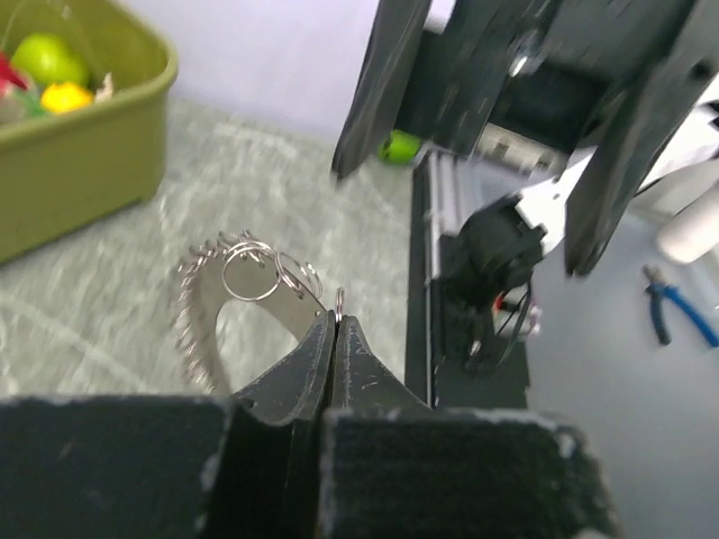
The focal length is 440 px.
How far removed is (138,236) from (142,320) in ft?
0.363

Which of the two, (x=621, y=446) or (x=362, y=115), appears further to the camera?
(x=621, y=446)

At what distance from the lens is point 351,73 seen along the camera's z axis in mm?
657

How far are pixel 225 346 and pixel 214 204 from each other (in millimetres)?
198

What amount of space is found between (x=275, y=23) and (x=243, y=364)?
0.472 metres

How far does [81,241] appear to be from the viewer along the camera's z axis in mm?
473

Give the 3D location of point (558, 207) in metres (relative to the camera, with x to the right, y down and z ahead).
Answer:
(0.206, -0.067, 0.450)

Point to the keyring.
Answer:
(226, 274)

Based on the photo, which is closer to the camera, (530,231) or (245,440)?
(245,440)

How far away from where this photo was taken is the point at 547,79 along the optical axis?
18.5cm

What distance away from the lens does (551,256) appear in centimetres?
68.1

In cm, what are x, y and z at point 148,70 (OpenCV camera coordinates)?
(-23.0, -22.2, 47.8)

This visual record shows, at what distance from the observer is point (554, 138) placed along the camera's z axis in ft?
0.641

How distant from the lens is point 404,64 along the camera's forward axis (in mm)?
159

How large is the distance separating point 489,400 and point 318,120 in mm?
503

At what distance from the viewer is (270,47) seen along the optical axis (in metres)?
0.637

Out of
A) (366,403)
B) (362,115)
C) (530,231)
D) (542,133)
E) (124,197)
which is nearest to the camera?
(366,403)

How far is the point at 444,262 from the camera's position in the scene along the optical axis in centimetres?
60.4
